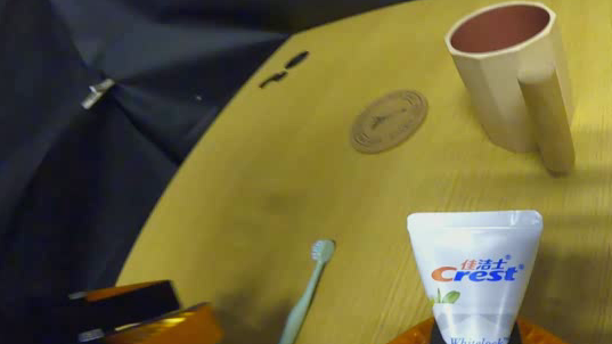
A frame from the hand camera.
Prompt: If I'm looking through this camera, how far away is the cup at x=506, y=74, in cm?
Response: 18.3 cm, roughly.

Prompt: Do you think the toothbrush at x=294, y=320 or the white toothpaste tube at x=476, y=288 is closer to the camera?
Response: I'd say the white toothpaste tube.

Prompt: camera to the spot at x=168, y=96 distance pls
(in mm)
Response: It's about 979 mm away.

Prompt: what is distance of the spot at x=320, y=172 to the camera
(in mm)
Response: Roughly 384 mm.

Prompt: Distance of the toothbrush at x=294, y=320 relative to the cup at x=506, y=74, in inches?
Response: Roughly 10.0 in.

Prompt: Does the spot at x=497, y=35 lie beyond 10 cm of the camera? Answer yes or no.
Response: Yes

